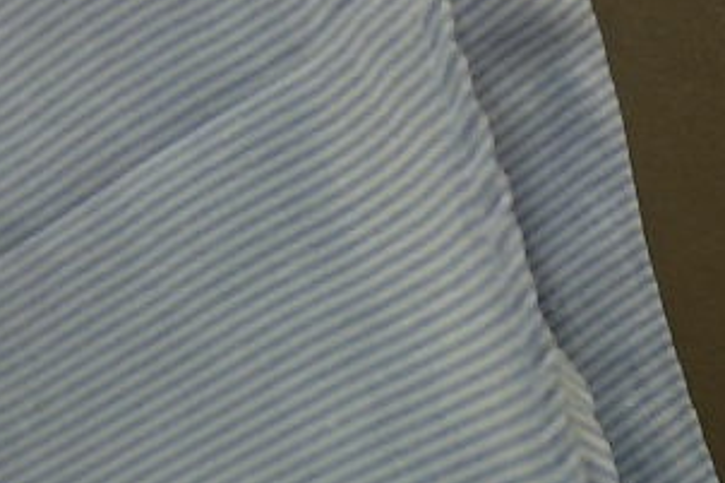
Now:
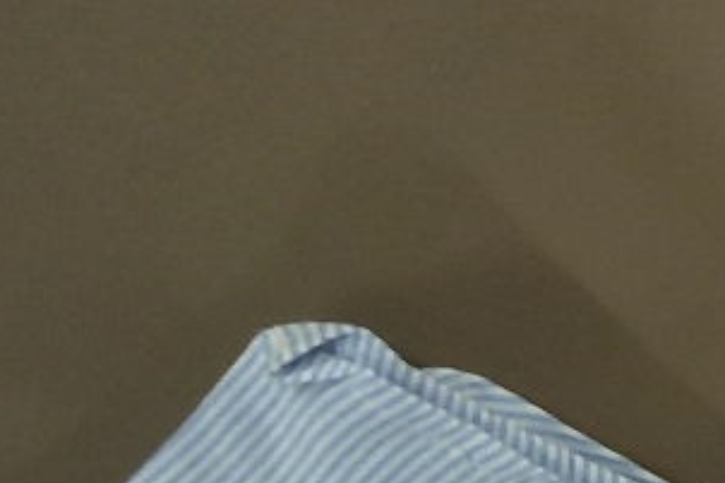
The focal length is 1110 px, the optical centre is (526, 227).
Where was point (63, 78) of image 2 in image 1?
out of view
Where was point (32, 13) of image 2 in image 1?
out of view
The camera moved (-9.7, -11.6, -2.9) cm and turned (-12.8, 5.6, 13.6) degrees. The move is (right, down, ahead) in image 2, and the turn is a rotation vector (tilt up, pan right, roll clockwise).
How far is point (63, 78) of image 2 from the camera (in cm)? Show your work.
Same point in image 1: out of view, so can't triangulate
Depth by eye ≈ 17.8 cm
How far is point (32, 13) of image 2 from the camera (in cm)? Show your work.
Same point in image 1: out of view, so can't triangulate
Depth by eye ≈ 17.5 cm
